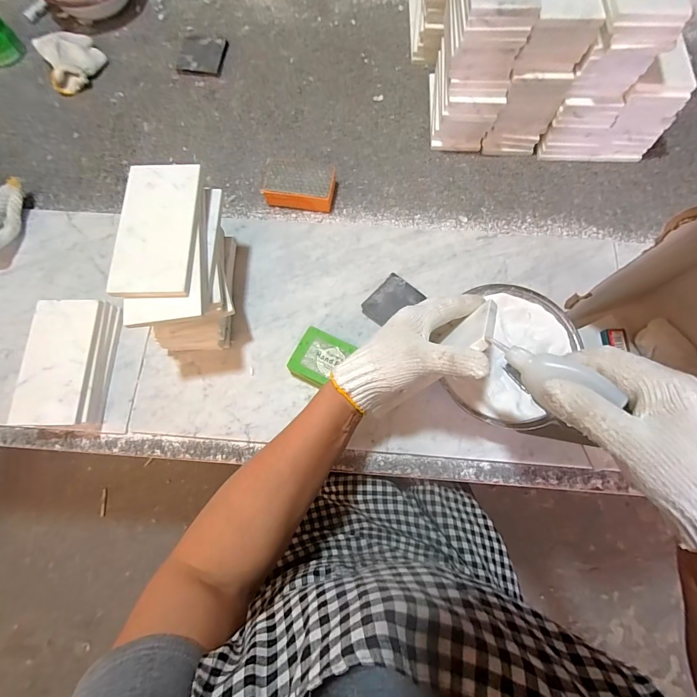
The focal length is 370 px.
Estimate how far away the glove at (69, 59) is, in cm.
62.0
